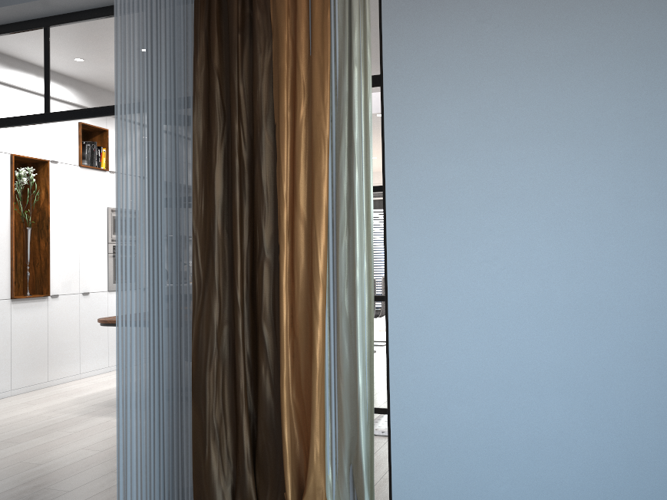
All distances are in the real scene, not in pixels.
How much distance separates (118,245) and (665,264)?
8.02 feet

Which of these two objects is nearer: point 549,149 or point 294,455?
point 549,149

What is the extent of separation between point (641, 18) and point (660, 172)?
604mm

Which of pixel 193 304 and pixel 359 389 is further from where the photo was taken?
pixel 193 304

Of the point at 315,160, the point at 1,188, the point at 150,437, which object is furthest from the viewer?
the point at 1,188

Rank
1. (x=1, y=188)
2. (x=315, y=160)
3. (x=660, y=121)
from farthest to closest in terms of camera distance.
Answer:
(x=1, y=188) → (x=315, y=160) → (x=660, y=121)

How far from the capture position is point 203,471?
2.97 metres

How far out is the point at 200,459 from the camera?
2978 mm

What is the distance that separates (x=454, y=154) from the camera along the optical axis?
2.85 metres

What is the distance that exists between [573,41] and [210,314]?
1898 millimetres

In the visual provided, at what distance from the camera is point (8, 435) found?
514 centimetres

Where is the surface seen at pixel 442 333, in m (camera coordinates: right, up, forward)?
(0.46, -0.35, 2.87)

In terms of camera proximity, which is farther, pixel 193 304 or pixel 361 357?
pixel 193 304

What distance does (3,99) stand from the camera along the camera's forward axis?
3971mm

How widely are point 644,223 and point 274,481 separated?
186cm

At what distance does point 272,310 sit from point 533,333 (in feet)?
3.65

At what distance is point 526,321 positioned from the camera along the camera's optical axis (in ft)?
9.02

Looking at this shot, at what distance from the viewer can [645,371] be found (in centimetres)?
260

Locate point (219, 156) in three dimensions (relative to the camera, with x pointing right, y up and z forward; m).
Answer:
(-0.51, 0.42, 3.07)

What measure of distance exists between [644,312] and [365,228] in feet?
3.75

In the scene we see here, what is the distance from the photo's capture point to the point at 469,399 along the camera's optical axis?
283 centimetres

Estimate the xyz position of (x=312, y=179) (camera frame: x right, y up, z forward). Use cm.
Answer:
(-9, 31, 295)

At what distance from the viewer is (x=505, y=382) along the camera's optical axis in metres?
2.78
